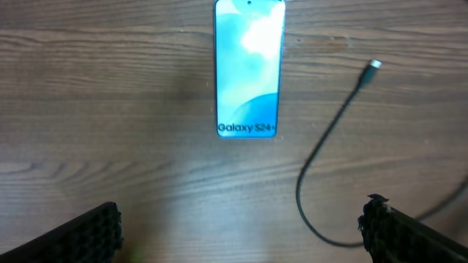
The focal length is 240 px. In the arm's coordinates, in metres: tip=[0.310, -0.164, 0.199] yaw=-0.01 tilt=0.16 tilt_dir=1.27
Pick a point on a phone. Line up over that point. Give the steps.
Phone: pixel (249, 19)
Spot straight below the gripper: (226, 109)
Error right in the picture ~ 0.024 m
Error up in the picture ~ 0.100 m
Picture right, in the arm's axes = (cos(yaw), sin(yaw)) = (cos(-0.01), sin(-0.01)) = (1.000, -0.010)
Picture up, in the arm's axes = (-sin(yaw), cos(yaw)) = (0.010, 1.000)
Move = error right * picture right + error up * picture up = 0.024 * (1.000, -0.010) + 0.100 * (0.010, 1.000) = (0.025, 0.100) m
Goal = tip + move = (0.310, -0.164) + (0.025, 0.100) = (0.335, -0.064) m
Distance to move = sqrt(0.025**2 + 0.100**2) = 0.103 m
Lined up to begin with (within 0.02 m)? 0.103 >= 0.02, so no
